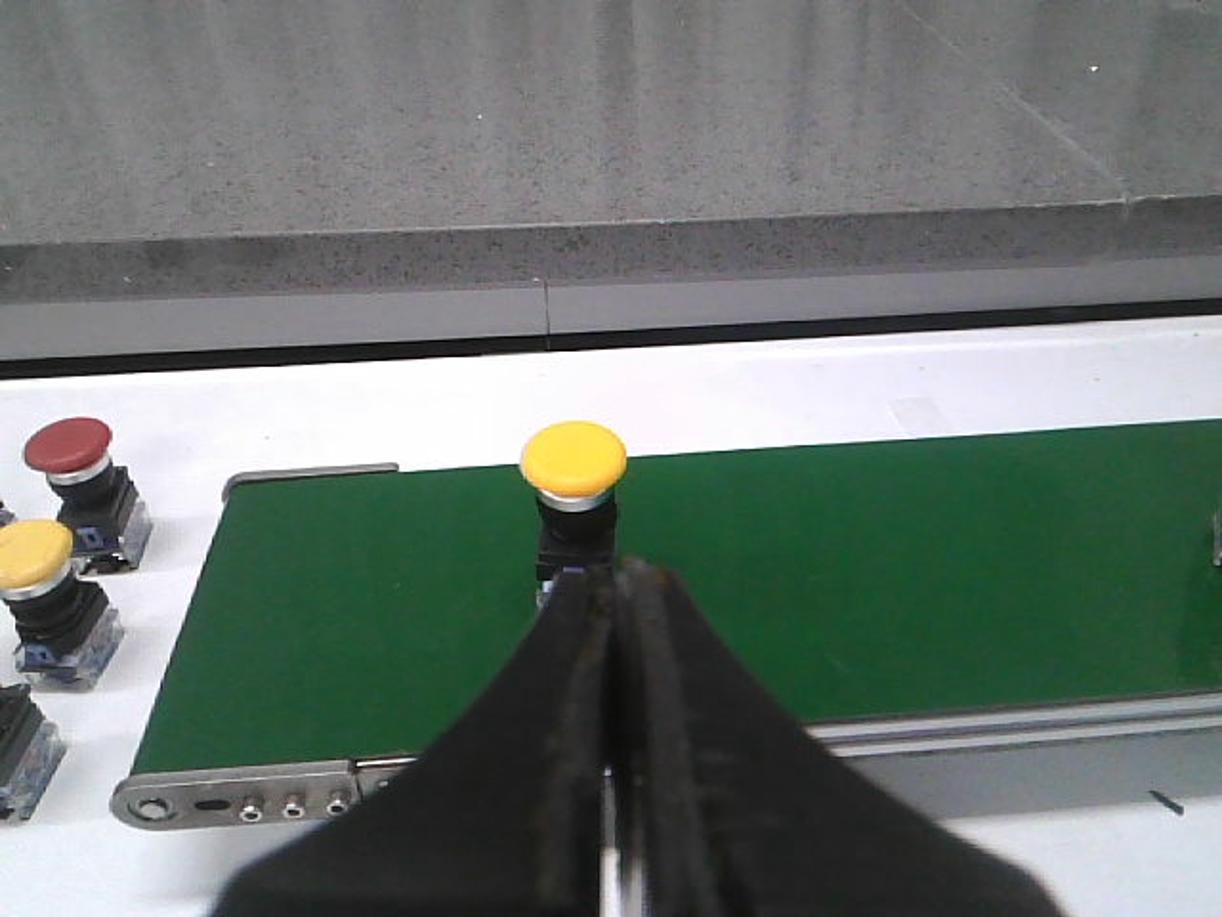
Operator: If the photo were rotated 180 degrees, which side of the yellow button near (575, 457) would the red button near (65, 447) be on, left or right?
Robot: right
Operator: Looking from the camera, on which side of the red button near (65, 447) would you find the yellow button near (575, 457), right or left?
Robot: right
